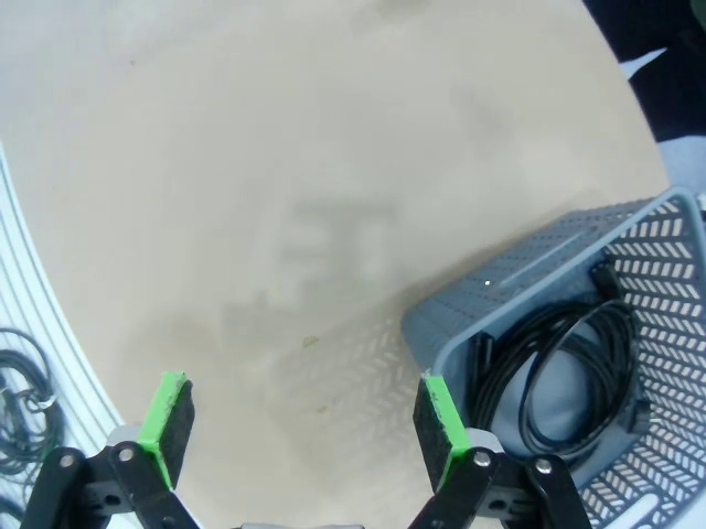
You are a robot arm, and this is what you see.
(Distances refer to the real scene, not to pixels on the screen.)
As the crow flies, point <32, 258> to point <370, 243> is forty-six centimetres.
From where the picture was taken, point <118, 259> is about twenty-nine centimetres away.
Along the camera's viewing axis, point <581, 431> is thirty-three centimetres out.
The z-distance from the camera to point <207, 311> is thirty centimetres.
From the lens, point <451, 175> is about thirty-one centimetres away.
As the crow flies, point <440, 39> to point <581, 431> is thirty-nine centimetres.
